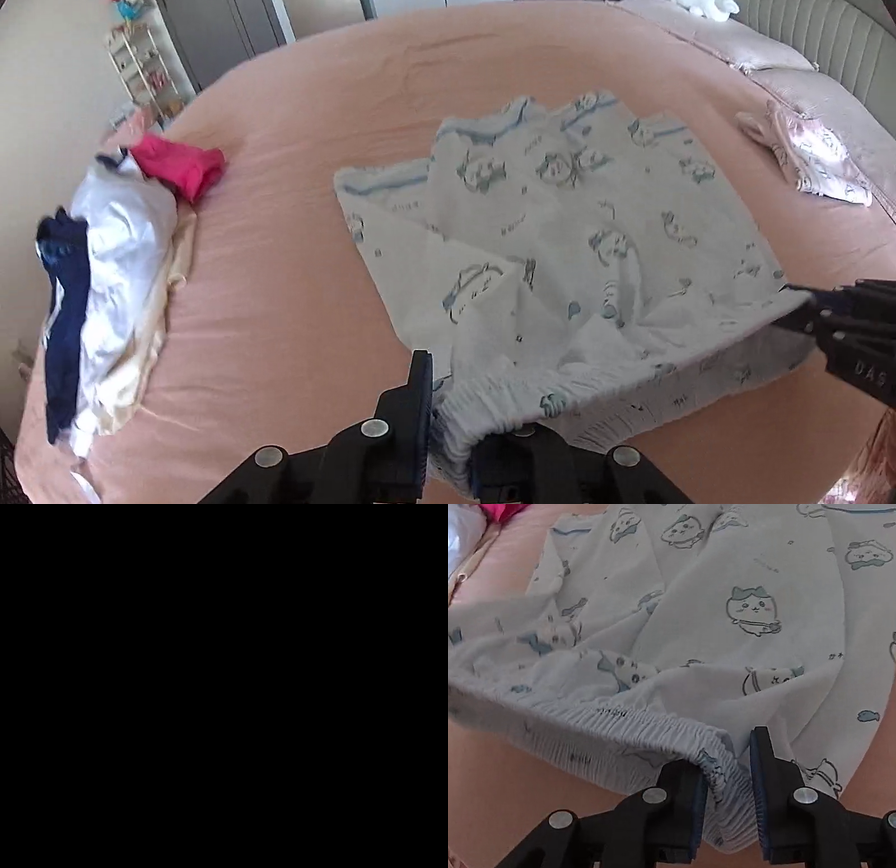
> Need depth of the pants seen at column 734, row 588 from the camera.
Roughly 19.5 centimeters
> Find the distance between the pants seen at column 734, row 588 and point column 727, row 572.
Roughly 1.6 centimeters
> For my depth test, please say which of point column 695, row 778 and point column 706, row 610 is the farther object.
Point column 706, row 610
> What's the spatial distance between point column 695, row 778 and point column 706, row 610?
Roughly 12.9 centimeters
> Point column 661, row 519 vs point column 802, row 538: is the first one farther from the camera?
Yes
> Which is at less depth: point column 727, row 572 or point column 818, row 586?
Point column 818, row 586
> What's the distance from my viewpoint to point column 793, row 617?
Roughly 17.0 centimeters
